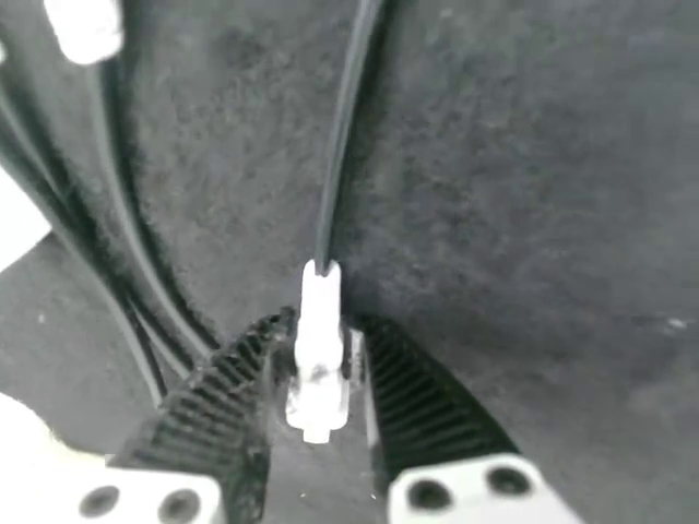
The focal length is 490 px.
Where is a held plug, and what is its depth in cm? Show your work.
Pixel: (316, 399)
Opposite edges: (294, 348), (343, 355)
Span in pixels = √((343 − 294)² + (355 − 348)²) = 49 px
Physical span ≈ 1.2 cm
Distance = focal length × physical span / span in pixels = 490 × 1.2 / 49 = 12.0 cm
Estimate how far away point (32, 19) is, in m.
0.09
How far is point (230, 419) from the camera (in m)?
0.09
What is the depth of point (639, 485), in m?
0.13
